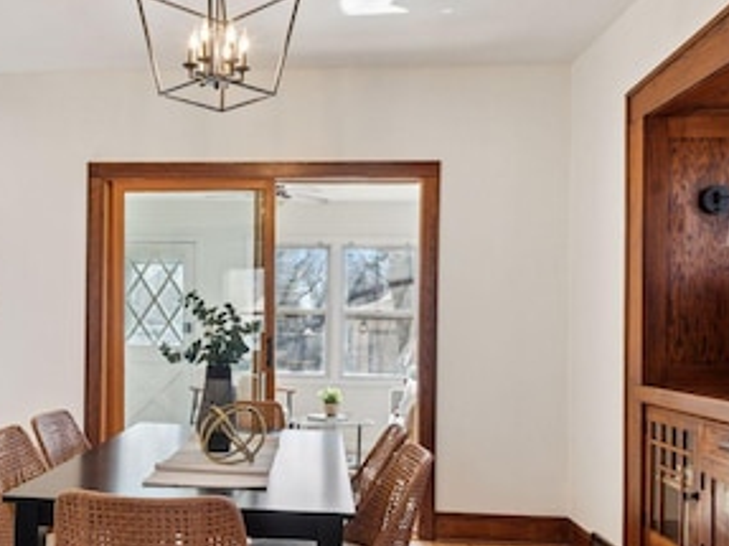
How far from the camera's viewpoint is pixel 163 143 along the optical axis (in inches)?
203

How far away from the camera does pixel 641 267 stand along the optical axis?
4.06 m

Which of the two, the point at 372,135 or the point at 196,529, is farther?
the point at 372,135

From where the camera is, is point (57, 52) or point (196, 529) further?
point (57, 52)

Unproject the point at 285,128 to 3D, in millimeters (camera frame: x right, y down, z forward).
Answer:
(-461, -815, 5173)

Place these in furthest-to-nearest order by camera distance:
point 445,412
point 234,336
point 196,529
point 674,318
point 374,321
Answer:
point 374,321, point 445,412, point 674,318, point 234,336, point 196,529

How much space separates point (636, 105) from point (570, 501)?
85.0 inches

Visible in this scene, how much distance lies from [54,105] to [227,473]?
3.39 metres

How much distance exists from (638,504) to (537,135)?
214cm

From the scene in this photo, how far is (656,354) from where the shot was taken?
13.4 feet

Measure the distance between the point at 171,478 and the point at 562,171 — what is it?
3.43 m

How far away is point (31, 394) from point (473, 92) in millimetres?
3046

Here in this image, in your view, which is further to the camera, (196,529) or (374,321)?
(374,321)

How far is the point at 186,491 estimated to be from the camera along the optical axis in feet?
7.50

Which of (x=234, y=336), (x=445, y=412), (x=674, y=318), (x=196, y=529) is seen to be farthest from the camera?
(x=445, y=412)

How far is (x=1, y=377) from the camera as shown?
5019mm

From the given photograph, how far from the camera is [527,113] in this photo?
17.2 feet

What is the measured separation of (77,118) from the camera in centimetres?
514

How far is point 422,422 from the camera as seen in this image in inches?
202

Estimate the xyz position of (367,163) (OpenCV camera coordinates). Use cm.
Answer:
(0, -61, 517)

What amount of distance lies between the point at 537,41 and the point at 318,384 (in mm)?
4256

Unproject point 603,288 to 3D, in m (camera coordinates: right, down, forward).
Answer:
(1.15, 0.09, 4.61)

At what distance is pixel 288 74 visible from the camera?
5.20m
